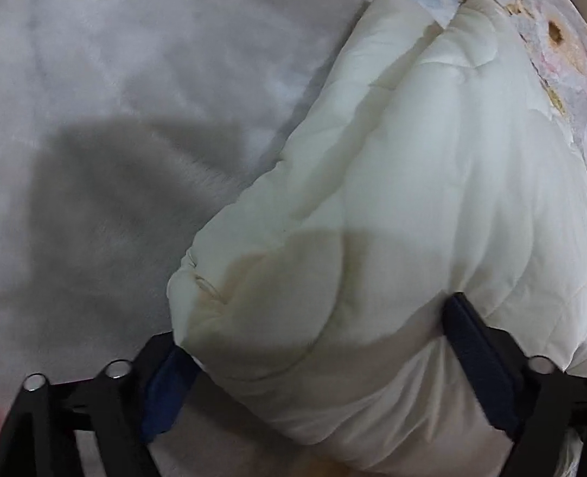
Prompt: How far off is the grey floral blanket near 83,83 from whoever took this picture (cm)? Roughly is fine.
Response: 11

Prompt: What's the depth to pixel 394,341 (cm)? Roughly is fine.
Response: 10

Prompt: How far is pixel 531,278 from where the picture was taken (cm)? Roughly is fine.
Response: 12

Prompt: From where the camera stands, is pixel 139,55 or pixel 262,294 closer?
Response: pixel 262,294

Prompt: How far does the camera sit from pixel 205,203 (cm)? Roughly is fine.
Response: 13

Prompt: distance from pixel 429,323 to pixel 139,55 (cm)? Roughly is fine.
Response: 16

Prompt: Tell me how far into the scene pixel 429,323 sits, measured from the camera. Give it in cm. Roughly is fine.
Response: 11

